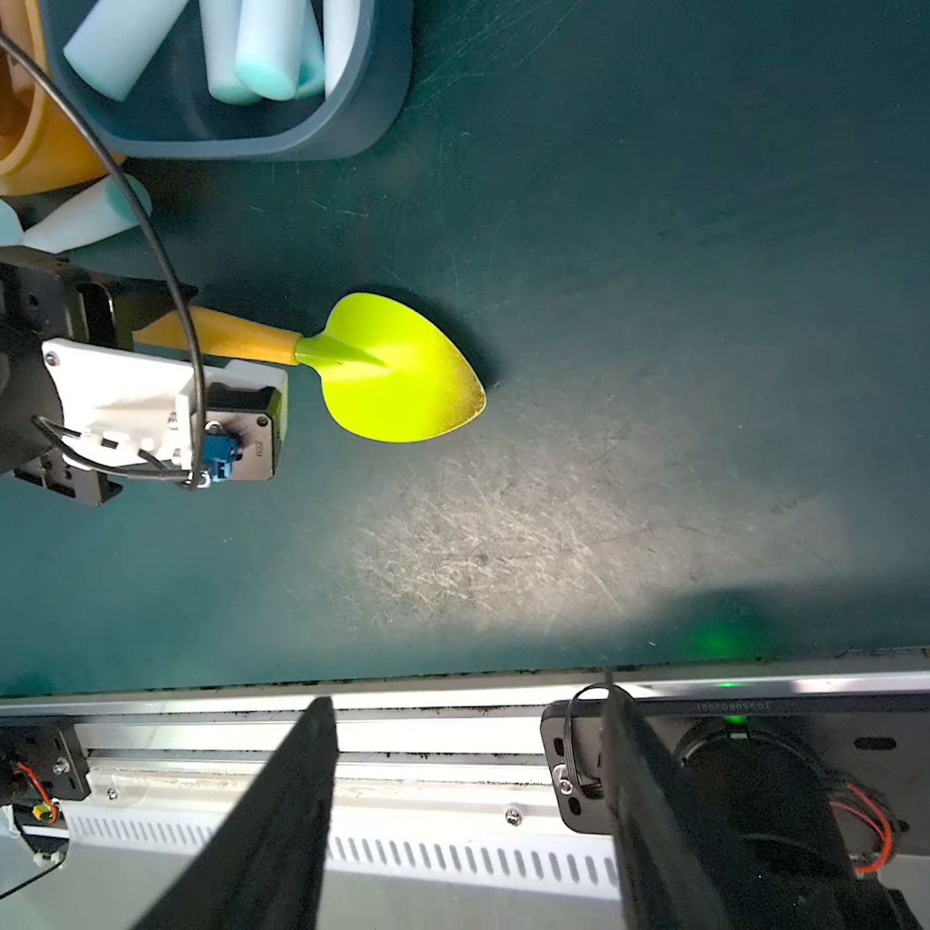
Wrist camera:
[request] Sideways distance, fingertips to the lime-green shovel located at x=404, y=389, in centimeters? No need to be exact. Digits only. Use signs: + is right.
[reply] -3
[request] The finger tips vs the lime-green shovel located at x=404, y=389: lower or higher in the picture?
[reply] lower
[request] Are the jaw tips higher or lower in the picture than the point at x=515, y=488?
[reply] lower
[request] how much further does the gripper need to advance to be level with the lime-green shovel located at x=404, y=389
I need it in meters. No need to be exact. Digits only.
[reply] 0.19
